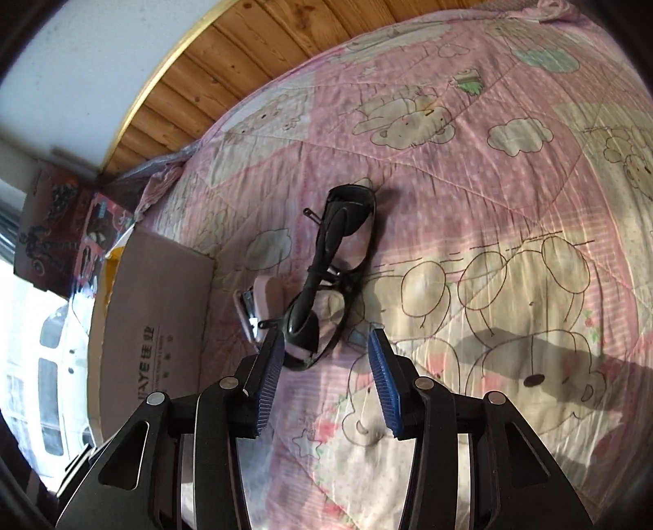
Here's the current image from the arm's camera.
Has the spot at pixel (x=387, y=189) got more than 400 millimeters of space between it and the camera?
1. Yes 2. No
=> 2
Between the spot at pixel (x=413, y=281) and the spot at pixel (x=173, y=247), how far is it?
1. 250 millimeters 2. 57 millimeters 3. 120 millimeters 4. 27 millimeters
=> 1
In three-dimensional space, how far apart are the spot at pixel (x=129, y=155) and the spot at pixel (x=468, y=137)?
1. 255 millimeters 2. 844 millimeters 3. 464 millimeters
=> 2
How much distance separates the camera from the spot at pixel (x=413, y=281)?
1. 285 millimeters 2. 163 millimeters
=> 2
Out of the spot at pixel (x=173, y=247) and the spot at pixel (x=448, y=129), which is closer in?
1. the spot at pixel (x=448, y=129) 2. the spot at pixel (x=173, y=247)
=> 1
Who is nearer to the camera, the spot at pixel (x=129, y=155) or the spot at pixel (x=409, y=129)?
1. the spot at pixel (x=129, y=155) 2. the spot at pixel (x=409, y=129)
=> 2
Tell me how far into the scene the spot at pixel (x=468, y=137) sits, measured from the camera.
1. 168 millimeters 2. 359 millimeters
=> 1
